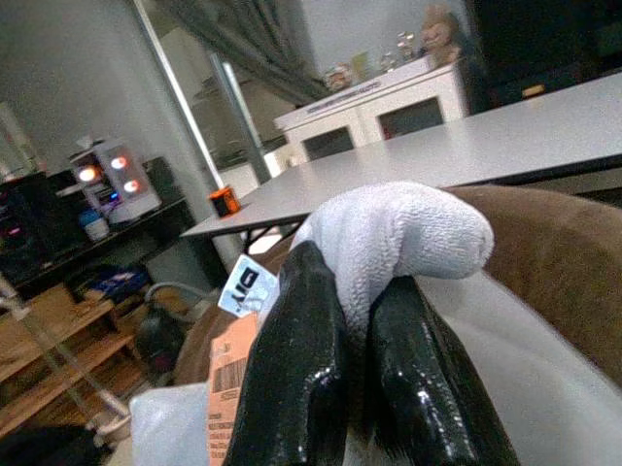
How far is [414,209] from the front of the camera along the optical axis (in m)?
0.075

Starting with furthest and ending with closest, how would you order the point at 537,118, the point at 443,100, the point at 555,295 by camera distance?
1. the point at 443,100
2. the point at 537,118
3. the point at 555,295

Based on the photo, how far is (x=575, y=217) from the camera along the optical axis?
497 mm

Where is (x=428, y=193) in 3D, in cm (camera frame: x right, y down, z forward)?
(2.4, -0.7, 8.1)

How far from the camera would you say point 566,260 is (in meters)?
0.481

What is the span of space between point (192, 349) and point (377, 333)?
0.715 metres

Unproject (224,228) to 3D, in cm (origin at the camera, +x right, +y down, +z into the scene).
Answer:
(-24.9, -0.2, 110.3)

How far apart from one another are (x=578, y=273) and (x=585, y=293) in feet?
0.085

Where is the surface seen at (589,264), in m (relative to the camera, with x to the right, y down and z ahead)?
(0.324, 0.041, 0.456)

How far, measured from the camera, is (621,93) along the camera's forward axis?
2.718 feet

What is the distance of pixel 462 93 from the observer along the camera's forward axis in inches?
48.80

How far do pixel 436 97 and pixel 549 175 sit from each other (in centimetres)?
70.9

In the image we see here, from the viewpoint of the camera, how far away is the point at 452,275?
0.077 m

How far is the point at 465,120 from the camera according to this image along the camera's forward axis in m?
1.194

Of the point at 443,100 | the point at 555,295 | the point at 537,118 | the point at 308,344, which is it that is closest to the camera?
the point at 308,344

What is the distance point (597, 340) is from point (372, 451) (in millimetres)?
476

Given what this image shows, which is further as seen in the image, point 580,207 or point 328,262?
point 580,207

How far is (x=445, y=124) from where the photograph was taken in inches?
49.16

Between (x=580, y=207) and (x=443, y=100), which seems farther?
(x=443, y=100)

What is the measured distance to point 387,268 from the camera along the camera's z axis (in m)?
0.069

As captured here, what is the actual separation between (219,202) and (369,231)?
3.794 feet

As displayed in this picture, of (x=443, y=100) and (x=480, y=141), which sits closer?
(x=480, y=141)

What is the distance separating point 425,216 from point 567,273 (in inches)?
19.67
